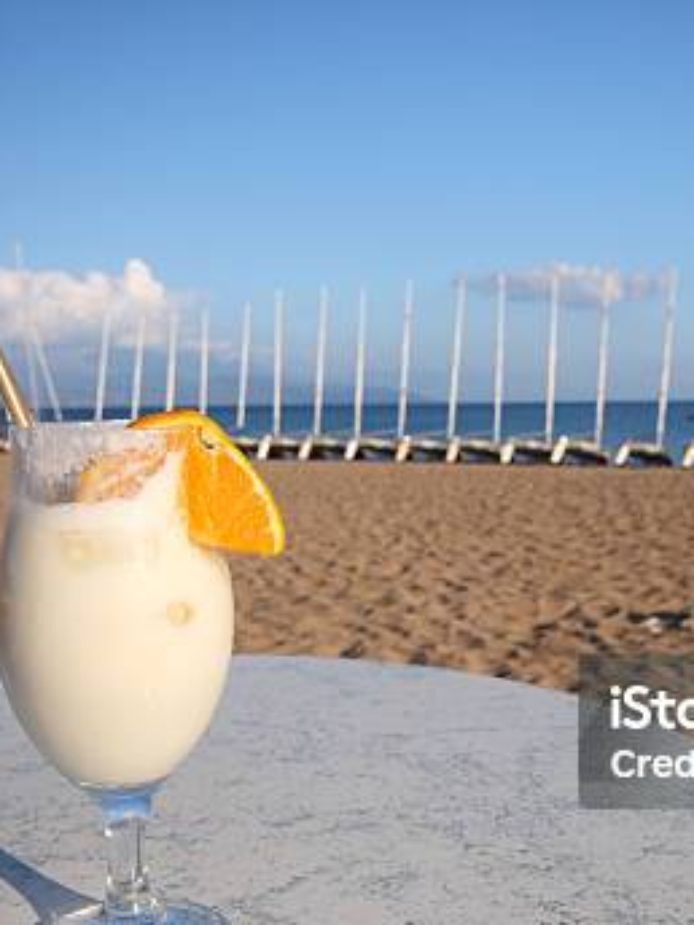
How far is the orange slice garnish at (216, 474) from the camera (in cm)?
70.1
